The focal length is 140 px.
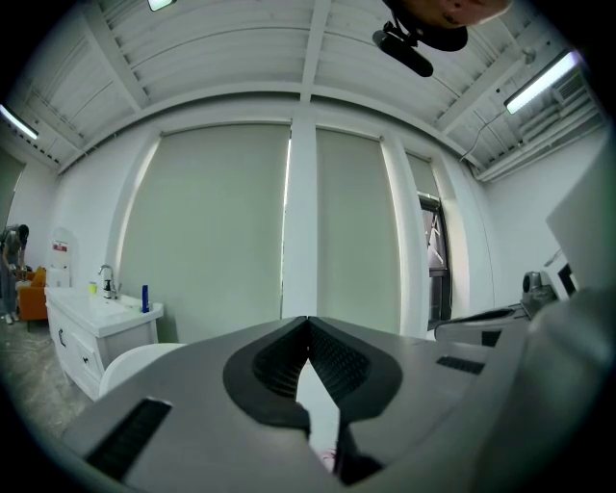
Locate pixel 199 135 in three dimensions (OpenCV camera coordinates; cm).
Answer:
(-111.0, -115.3, 107.7)

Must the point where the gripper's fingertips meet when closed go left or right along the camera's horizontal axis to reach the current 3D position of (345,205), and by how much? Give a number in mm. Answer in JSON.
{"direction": "right", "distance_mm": 303}

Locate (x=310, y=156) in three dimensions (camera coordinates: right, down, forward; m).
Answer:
(0.024, -0.714, 1.043)

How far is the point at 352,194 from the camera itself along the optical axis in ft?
3.904

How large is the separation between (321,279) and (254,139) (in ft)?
4.579

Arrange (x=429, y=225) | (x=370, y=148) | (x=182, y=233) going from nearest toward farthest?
1. (x=182, y=233)
2. (x=370, y=148)
3. (x=429, y=225)

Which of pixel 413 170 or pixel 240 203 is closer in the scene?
pixel 240 203

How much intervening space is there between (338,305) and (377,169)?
1.338 metres

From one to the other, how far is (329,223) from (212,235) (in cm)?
88.2

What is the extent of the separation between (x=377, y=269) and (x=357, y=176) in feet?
2.781

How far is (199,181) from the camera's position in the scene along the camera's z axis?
3.285 ft

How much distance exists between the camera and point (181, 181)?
0.976m

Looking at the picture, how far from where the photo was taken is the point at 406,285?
3.543 ft

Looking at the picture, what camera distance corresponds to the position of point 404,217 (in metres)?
1.144

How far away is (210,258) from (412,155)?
2.485m

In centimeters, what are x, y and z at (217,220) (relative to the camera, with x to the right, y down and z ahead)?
(-66.9, -19.2, 97.3)

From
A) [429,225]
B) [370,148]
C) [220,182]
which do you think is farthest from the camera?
[429,225]

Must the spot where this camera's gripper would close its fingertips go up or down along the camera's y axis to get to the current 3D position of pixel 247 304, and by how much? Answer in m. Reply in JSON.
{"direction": "down", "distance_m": 0.340}

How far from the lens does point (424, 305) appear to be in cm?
91.2

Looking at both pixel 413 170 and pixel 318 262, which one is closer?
pixel 318 262

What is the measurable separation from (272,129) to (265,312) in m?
1.635

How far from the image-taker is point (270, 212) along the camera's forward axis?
41.18 inches

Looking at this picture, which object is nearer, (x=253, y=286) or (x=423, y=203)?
(x=253, y=286)

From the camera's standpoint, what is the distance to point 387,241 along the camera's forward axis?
116.8 centimetres

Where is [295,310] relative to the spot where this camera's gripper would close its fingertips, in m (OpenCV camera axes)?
(-0.081, 0.325, 0.712)

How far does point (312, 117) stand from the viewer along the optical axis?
114.2 centimetres

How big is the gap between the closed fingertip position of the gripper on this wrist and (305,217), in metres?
0.867
